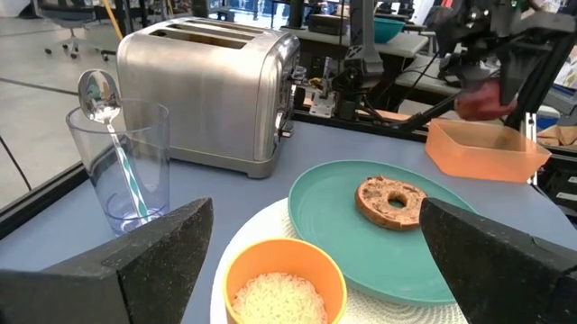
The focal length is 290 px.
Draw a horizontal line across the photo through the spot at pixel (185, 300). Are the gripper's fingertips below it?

no

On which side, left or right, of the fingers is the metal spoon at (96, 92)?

left

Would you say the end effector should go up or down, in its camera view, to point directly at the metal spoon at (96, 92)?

up

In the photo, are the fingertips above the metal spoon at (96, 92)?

no

